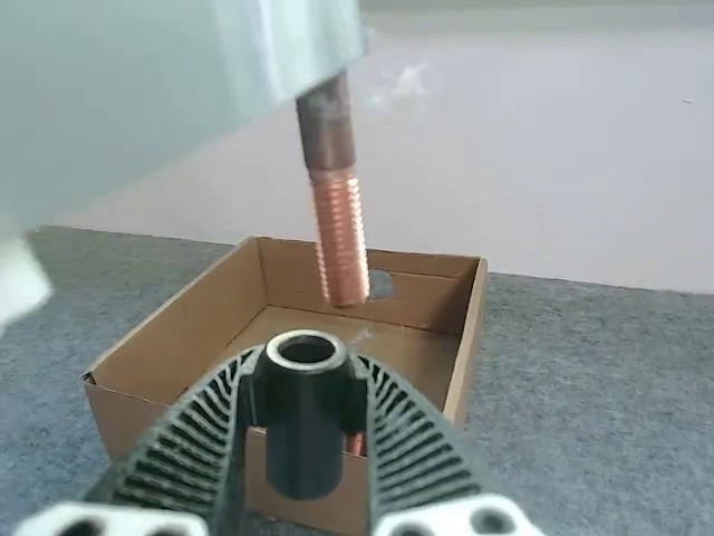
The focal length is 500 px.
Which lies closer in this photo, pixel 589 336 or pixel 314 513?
pixel 314 513

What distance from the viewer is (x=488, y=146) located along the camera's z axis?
420 millimetres

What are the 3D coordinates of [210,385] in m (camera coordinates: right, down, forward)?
(-0.032, 0.024, 0.105)

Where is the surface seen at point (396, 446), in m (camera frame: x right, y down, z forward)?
(0.006, 0.031, 0.089)

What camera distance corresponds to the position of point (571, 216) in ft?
1.383

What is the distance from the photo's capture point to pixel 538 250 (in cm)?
44.6

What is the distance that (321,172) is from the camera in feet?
0.274

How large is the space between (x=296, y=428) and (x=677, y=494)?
0.816 ft

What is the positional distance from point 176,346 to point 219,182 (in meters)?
0.257

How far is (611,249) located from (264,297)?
295 millimetres

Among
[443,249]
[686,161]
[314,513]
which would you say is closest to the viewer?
[314,513]

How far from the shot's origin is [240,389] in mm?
106

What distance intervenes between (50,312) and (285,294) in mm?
218

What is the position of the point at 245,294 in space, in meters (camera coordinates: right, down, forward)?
(-0.093, 0.020, 0.395)

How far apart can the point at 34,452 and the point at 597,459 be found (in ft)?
1.089

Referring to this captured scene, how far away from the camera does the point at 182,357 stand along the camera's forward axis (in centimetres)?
32.8

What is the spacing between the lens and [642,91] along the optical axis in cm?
36.1

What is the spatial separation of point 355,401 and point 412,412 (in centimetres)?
1.7

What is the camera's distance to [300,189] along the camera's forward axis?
50.1 centimetres

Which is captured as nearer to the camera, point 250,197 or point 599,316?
point 599,316

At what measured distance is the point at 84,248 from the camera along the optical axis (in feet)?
1.932

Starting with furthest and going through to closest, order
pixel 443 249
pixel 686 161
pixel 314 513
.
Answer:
1. pixel 443 249
2. pixel 686 161
3. pixel 314 513
